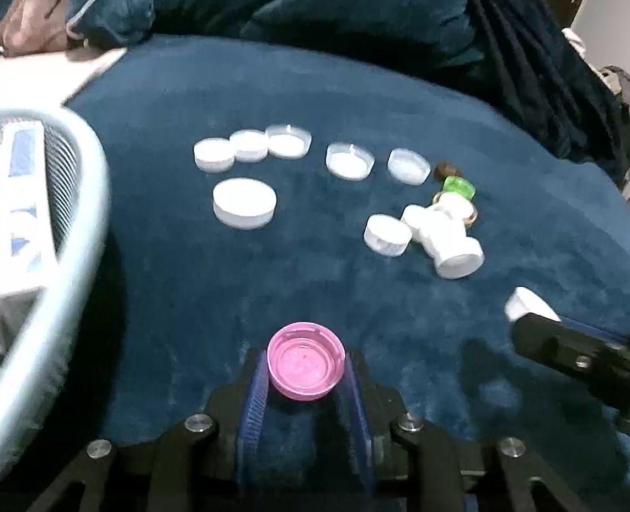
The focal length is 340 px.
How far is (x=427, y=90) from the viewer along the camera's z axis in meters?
0.53

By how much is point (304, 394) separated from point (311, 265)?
9.1cm

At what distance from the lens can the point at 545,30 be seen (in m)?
0.46

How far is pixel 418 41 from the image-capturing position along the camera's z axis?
510 millimetres

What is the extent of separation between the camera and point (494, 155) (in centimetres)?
40.1

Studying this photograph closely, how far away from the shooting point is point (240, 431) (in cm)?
7.4

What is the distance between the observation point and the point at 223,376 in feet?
0.46

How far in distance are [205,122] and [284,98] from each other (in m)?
0.12

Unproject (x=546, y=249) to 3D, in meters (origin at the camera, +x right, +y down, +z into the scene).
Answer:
(0.225, -0.010, 0.274)

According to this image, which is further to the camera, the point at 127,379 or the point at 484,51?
the point at 484,51

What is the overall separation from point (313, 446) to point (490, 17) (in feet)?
2.37

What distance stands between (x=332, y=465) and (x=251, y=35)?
0.69m

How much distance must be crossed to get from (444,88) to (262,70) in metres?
0.36

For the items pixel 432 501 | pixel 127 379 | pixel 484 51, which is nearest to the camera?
pixel 432 501

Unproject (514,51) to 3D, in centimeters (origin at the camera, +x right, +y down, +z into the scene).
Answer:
(38.4, -40.0, 48.5)

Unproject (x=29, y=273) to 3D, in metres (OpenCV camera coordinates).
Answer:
(-0.094, 0.004, 0.083)

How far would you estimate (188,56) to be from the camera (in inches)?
17.85

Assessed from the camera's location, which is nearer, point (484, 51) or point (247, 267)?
point (247, 267)

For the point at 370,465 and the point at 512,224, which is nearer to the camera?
the point at 370,465

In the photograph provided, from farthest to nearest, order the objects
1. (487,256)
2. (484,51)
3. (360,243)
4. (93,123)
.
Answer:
(484,51)
(93,123)
(487,256)
(360,243)

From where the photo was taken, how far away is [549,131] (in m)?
0.53

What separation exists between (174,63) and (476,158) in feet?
1.47

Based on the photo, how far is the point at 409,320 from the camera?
0.18 meters
